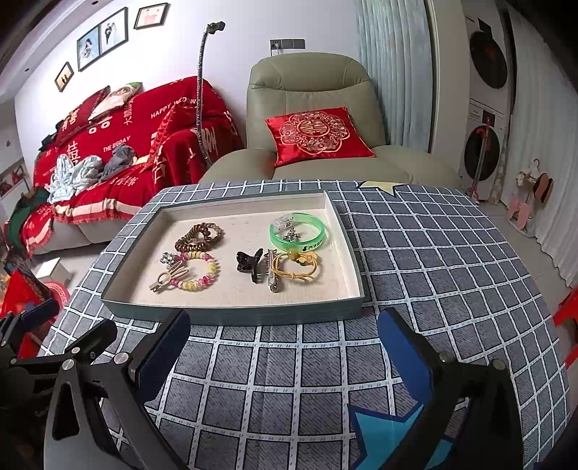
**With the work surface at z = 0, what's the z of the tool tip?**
7.8 centimetres

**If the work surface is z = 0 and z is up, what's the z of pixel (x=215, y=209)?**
1.7 centimetres

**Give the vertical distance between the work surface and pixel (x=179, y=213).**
1.7 centimetres

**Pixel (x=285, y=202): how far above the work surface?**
1.7 centimetres

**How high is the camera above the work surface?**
18.9 centimetres

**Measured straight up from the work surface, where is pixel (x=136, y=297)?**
0.0 centimetres

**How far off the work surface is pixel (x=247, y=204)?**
1.9 centimetres

